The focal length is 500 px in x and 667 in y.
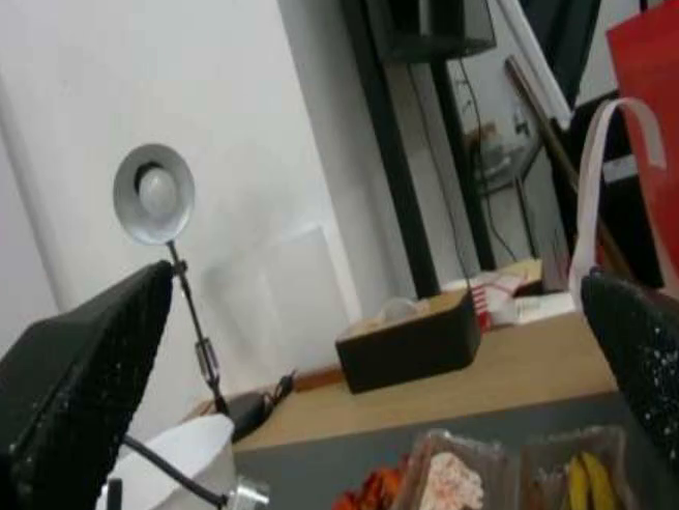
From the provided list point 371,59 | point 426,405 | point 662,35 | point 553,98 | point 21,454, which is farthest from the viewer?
point 553,98

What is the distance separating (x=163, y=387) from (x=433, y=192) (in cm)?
80.7

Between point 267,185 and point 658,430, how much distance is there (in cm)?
97.4

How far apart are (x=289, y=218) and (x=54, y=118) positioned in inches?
28.92

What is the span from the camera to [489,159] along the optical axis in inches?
79.44

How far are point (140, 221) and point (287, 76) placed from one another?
355mm

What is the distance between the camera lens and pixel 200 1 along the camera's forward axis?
3.370 feet

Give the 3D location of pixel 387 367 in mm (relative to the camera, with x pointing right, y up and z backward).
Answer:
(82, -145, -862)

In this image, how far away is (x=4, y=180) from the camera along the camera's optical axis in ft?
4.449

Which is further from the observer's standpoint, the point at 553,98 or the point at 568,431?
the point at 553,98

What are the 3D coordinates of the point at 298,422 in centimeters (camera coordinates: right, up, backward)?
(-7.4, -22.6, -90.5)

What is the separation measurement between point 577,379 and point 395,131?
1.776 feet

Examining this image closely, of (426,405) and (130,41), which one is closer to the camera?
(426,405)

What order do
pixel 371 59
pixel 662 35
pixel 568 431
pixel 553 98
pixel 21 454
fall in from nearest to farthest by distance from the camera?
pixel 21 454 < pixel 662 35 < pixel 568 431 < pixel 371 59 < pixel 553 98

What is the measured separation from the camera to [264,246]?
107.8cm

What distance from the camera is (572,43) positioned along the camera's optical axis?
1246mm

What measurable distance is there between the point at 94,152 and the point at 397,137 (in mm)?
773

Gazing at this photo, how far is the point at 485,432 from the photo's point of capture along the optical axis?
2.058 ft

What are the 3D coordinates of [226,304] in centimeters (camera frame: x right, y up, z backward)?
(-26.3, -8.6, -116.5)

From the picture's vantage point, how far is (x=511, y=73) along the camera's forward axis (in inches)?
105.19

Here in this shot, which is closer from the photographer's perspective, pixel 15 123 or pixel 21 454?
pixel 21 454

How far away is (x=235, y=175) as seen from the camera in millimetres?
1073

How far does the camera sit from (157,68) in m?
1.114
